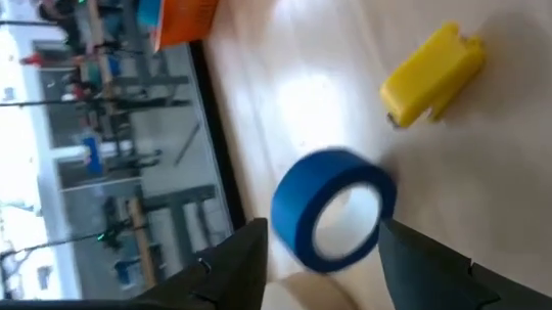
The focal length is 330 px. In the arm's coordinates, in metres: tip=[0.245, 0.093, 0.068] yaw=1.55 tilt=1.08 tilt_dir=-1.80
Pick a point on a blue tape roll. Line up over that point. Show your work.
Blue tape roll: pixel (331, 170)
Where the gripper would land: (463, 214)
Offset right in the image ≈ -0.034 m
Offset up in the image ≈ 0.018 m
Image right, in the arm's axes = (cos(yaw), sin(yaw)) = (cos(1.55), sin(1.55)) = (0.021, 1.000)
Image up, in the arm's axes = (-sin(yaw), cos(yaw)) = (-1.000, 0.021)
Move = offset right · image right + offset up · image up = -0.034 · (0.021, 1.000) + 0.018 · (-1.000, 0.021) = (-0.019, -0.034) m
New position = tip + move = (0.245, 0.093) + (-0.019, -0.034) = (0.226, 0.059) m
Length of the move = √((-0.019)² + (-0.034)²) = 0.039 m
Lined up before the move (within 0.02 m)? 0.039 ≥ 0.02, so no
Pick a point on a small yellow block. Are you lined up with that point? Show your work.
Small yellow block: pixel (422, 86)
Where the gripper would land: (463, 214)
Offset right in the image ≈ -0.003 m
Offset up in the image ≈ 0.052 m
Image right, in the arm's axes = (cos(yaw), sin(yaw)) = (cos(1.55), sin(1.55)) = (0.021, 1.000)
Image up, in the arm's axes = (-sin(yaw), cos(yaw)) = (-1.000, 0.021)
Move = offset right · image right + offset up · image up = -0.003 · (0.021, 1.000) + 0.052 · (-1.000, 0.021) = (-0.052, -0.002) m
New position = tip + move = (0.245, 0.093) + (-0.052, -0.002) = (0.193, 0.091) m
Length of the move = √((-0.052)² + (-0.002)²) = 0.052 m
Lined up (within 0.02 m)? 0.052 ≥ 0.02, so no
